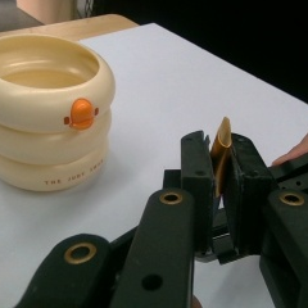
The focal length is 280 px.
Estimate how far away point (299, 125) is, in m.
0.432
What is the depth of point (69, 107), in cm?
18.3
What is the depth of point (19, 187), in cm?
22.6
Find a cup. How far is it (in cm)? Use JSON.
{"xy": [35, 109], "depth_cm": 17.5}
